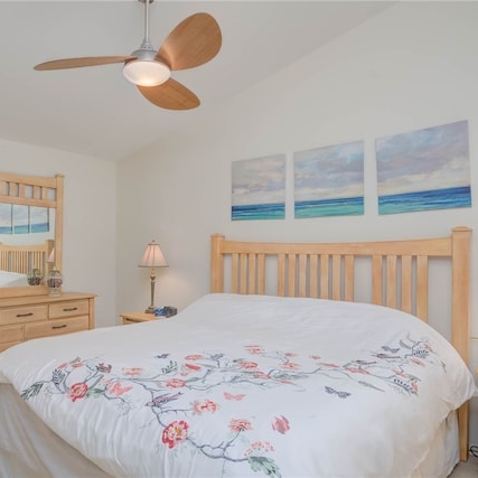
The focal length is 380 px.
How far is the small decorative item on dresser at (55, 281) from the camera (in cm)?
393.8
